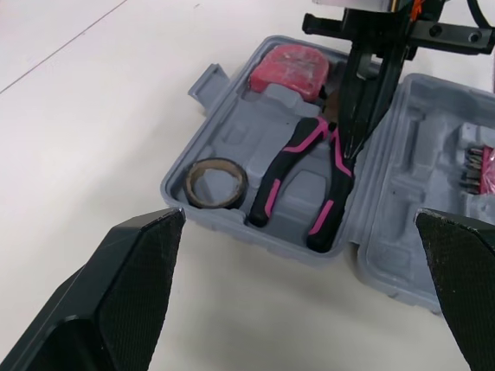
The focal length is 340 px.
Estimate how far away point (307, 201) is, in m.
0.227
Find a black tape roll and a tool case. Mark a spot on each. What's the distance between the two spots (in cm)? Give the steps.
Black tape roll: pixel (196, 170), depth: about 23.4 cm
Tool case: pixel (409, 166), depth: about 24.3 cm
Difference across the image: about 15.2 cm
Depth difference = 24.3 - 23.4 = 0.9 cm
Total distance = sqrt(difference across the image^2 + depth difference^2) = sqrt(15.2^2 + 0.9^2) = 15.2 cm
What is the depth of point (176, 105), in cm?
28.1
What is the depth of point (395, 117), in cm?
26.1
